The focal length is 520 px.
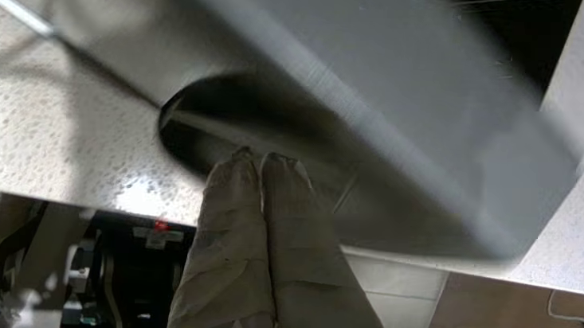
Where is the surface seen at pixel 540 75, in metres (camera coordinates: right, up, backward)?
(0.232, 0.083, -0.545)

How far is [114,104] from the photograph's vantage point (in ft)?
1.172

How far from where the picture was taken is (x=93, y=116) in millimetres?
351

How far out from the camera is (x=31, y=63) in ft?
1.064

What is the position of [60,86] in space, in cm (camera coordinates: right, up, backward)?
(-15.7, 5.3, -33.6)

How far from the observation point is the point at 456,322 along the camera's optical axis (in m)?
1.767

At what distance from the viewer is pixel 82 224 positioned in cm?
90.5

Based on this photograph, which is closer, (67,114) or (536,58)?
(67,114)

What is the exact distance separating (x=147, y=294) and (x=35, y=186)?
769mm

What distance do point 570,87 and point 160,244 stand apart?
2.518 feet

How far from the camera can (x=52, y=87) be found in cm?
33.4

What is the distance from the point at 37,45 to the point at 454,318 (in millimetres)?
1695

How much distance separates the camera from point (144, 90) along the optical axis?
0.366 m

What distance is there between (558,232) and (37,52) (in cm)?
58.4

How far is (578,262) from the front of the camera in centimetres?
67.0

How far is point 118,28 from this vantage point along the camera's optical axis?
349 mm

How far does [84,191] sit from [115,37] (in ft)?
0.364

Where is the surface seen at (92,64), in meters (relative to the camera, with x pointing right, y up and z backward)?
(-0.138, 0.069, -0.344)

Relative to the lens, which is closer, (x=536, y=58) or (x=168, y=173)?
(x=168, y=173)

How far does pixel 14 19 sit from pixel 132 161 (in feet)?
0.403
